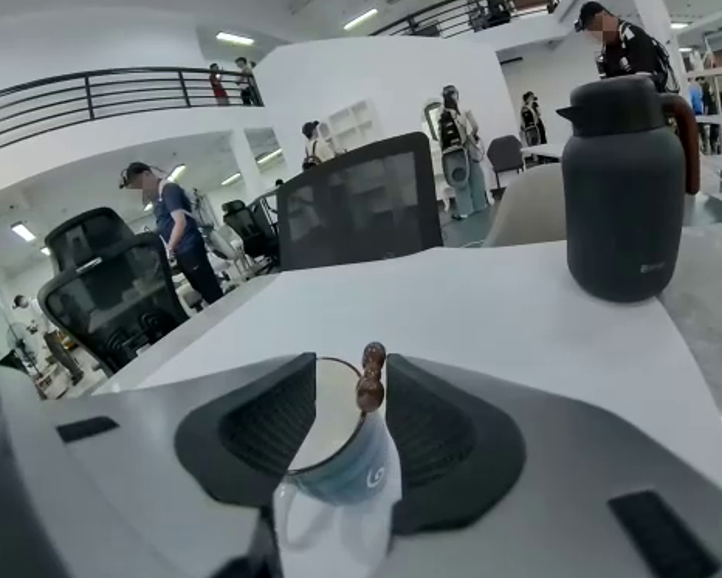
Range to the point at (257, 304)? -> roughly 50.3 centimeters
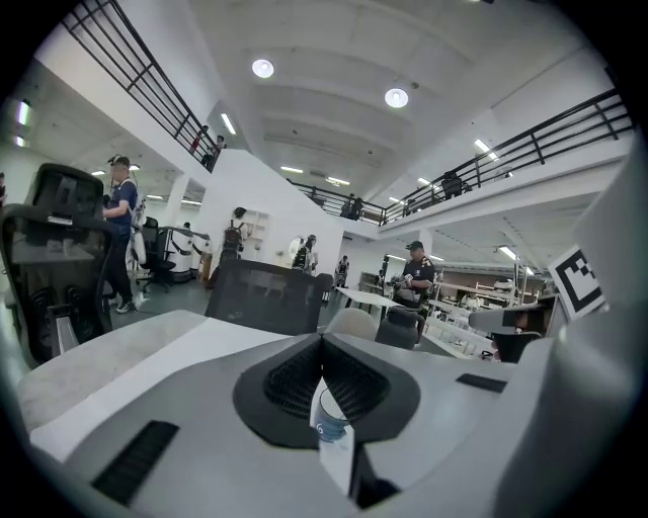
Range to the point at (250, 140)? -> roughly 471.5 centimeters
